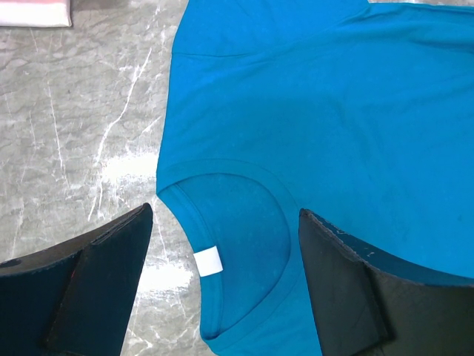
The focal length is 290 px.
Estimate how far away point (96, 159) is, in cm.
29.1
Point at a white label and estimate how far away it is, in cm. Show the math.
Pixel: (208, 259)
Edge pixels: (204, 250), (212, 274)
Span in the image = √((212 - 204)² + (274 - 250)²) = 25 px
True span ≈ 2.5 cm
Depth = focal length × true span / span in the image = 290 × 2.5 / 25 = 29.0 cm
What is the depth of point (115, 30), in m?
0.30
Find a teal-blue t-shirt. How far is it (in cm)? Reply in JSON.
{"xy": [329, 107], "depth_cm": 30.7}
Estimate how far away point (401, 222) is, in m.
0.31
